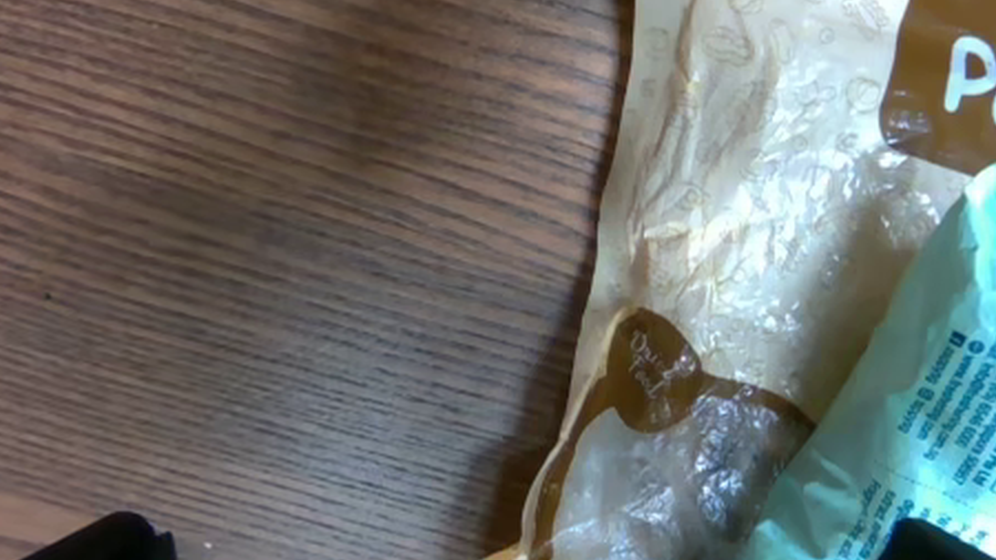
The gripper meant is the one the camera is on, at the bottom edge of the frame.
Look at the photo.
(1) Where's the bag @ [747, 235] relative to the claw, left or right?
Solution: right
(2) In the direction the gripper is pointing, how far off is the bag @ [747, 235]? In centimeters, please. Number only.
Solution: 4.2
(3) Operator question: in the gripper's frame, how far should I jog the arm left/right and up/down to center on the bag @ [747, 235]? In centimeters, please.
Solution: 4.1 right and 2.9 up
